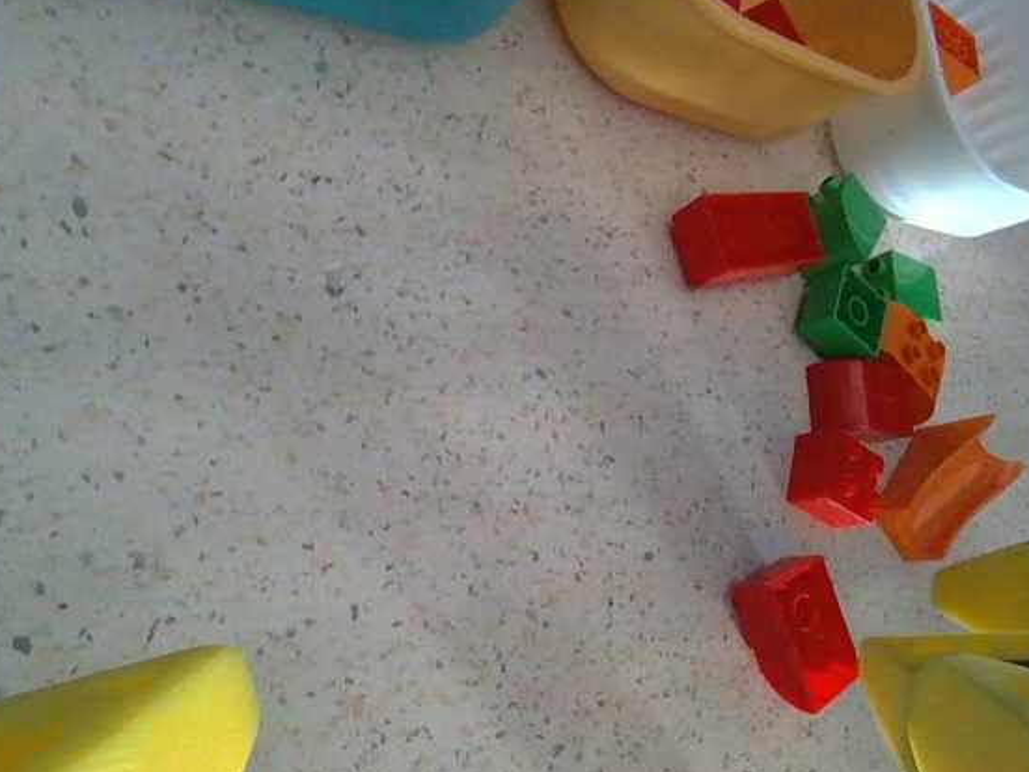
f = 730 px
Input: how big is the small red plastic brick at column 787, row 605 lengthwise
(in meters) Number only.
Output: 0.05
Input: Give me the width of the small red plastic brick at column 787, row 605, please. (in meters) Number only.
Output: 0.03
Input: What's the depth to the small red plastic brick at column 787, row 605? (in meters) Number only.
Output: 0.25
